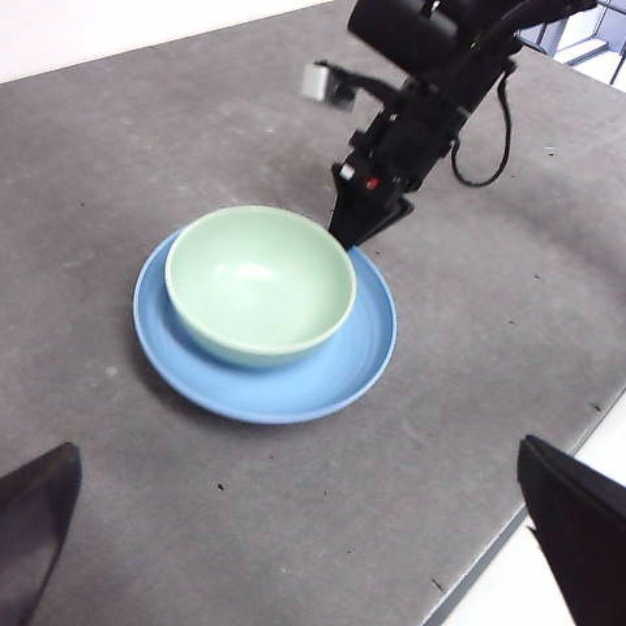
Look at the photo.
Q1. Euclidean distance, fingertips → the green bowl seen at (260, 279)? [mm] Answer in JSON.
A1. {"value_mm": 395}

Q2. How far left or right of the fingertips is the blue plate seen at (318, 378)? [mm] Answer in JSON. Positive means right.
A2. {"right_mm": 12}

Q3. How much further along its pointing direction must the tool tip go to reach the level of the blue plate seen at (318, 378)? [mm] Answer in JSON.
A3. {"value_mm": 320}

